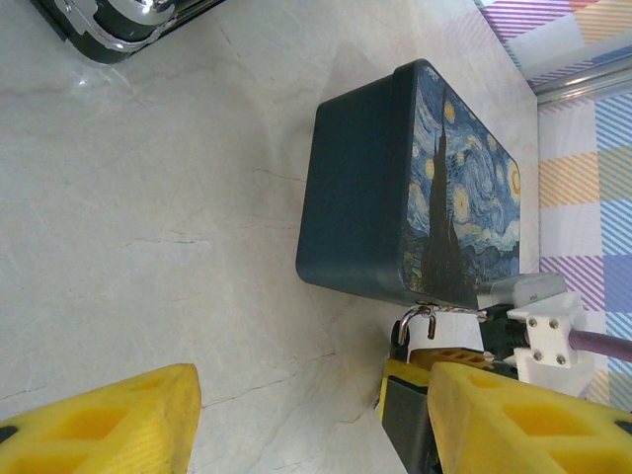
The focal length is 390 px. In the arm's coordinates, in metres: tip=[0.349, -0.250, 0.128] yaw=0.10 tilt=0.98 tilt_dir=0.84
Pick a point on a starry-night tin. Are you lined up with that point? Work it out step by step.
Starry-night tin: at (395, 188)
Going straight down, the gripper lands at: (126, 346)
Error right in the picture ≈ 0.096 m
Error up in the picture ≈ 0.074 m
Picture right, in the arm's axes = (cos(yaw), sin(yaw)) = (cos(0.10), sin(0.10)) = (0.995, 0.100)
Picture up, in the arm's axes = (-sin(yaw), cos(yaw)) = (-0.100, 0.995)
Move = error right * picture right + error up * picture up = 0.096 * (0.995, 0.100) + 0.074 * (-0.100, 0.995) = (0.088, 0.083) m
Goal = tip + move = (0.349, -0.250) + (0.088, 0.083) = (0.437, -0.167) m
Length of the move = sqrt(0.088^2 + 0.083^2) = 0.121 m
Lined up (within 0.02 m)? 0.121 >= 0.02, so no
